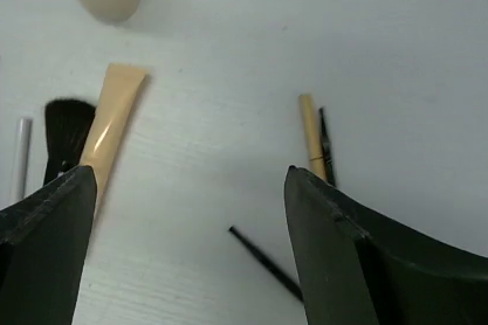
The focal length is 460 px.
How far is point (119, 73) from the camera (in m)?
0.28
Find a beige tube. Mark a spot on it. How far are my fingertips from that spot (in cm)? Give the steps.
Where the fingertips would meet: at (187, 177), depth ≈ 14.9 cm
Beige tube: at (111, 120), depth ≈ 27.3 cm
Forward = object depth - fingertip depth = 27.3 - 14.9 = 12.4 cm
Right of the fingertips ≈ -4.5 cm
Down from the fingertips ≈ -1.6 cm
Distance = √(forward² + right² + down²) = √(12.4² + (-4.5)² + (-1.6)²) = 13.3 cm
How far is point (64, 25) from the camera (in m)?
0.29
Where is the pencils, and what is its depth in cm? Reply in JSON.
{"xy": [315, 138], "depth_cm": 27.0}
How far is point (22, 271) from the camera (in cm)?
8.9
